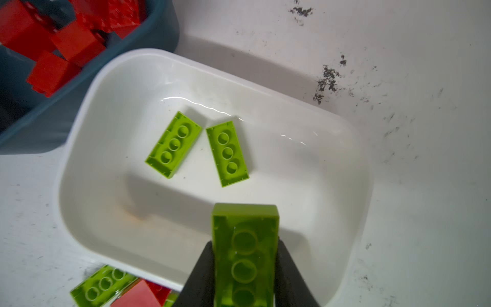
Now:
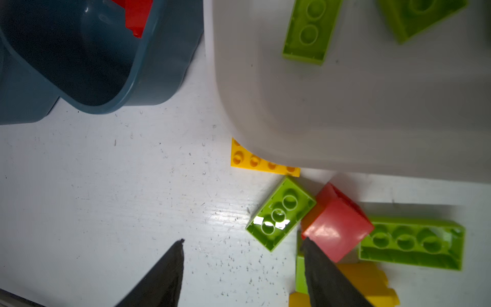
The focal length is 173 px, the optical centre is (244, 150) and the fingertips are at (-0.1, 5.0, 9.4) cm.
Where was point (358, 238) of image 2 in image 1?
out of view
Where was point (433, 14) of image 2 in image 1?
[235, 177]
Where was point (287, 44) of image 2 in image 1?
[150, 157]
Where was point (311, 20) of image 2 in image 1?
[169, 149]
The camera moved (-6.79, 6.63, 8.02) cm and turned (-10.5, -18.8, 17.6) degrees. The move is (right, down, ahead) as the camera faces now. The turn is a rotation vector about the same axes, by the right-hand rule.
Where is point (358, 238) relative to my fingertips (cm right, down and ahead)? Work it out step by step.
Same point in image 1: out of view, so can't triangulate
Depth by eye ~ 12.1 cm
Right of the camera ~ 8.0 cm
Down from the camera ~ 5.8 cm
From the fingertips = (right, down, depth) - fingertips = (8.0, 5.8, 12.1) - (-0.1, 5.0, 9.4) = (8.1, 0.8, 2.7) cm
Would closing now pinch that exact spot? no
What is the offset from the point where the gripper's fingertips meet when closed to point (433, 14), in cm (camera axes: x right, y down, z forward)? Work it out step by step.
Same point in image 1: (235, 177)
Lens distortion: small
Corrected for the turn = (235, 177) rotated by (10.5, 18.8, -17.6) degrees = (296, 138)
Disparity in x = 296 - 433 = -137 px
Pixels from centre = 296 - 244 = 52 px
Depth = (focal length * move right - pixels from centre * move ahead) / disparity = (173 * (-6.79) - 52 * 8.02) / (-137) = (-1174.67 - 417.04) / (-137) = -1591.71 / (-137) = 11.6 cm
Right of the camera ~ 12.7 cm
Down from the camera ~ -8.6 cm
From the fingertips = (right, down, depth) - fingertips = (12.7, -8.6, 11.6) - (-0.1, 5.0, 9.4) = (12.8, -13.6, 2.2) cm
Would closing now pinch that exact spot? no
